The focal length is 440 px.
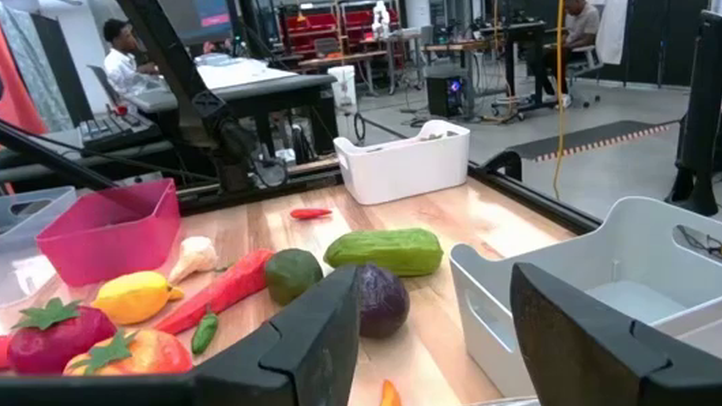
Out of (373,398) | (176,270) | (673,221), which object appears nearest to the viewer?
(373,398)

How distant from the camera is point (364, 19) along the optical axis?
4.620 metres

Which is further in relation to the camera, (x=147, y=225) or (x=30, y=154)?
(x=30, y=154)

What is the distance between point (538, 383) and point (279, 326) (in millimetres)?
54

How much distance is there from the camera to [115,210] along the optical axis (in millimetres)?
693

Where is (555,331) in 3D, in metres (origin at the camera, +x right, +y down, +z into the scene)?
(0.036, 0.024, 0.079)

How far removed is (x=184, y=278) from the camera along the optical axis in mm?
524

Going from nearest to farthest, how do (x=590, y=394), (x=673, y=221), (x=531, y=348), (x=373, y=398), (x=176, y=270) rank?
(x=590, y=394)
(x=531, y=348)
(x=373, y=398)
(x=673, y=221)
(x=176, y=270)

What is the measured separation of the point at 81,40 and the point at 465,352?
188.73 inches

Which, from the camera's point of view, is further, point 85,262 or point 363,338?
point 85,262

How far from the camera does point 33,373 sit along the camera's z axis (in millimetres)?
335

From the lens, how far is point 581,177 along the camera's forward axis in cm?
295.6

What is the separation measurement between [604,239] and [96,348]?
402 mm

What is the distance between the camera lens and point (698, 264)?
32.0cm

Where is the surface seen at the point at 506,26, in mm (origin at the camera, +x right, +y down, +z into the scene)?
(1376, -1669, 4098)

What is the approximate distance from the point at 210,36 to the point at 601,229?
3.404 ft

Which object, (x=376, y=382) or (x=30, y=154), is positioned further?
(x=30, y=154)

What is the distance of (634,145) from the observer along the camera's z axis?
3.448 m

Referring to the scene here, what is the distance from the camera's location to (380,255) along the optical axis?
44.2 centimetres

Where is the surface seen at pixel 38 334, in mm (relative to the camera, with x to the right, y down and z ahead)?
(-238, 98, 344)

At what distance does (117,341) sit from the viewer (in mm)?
313

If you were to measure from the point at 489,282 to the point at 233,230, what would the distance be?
0.406m

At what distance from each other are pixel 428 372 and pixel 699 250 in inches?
9.15
